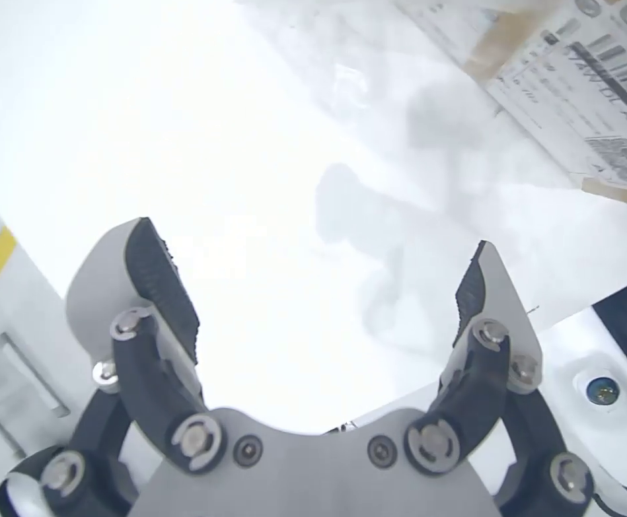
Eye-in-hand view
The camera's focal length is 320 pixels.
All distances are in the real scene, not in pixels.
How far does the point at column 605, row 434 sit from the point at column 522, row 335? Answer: About 67.0 cm
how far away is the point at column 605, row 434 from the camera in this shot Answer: About 51.2 cm
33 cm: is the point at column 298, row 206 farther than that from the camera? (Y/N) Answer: N
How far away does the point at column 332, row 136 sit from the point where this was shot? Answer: About 22.0 cm
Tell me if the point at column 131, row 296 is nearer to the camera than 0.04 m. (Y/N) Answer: N
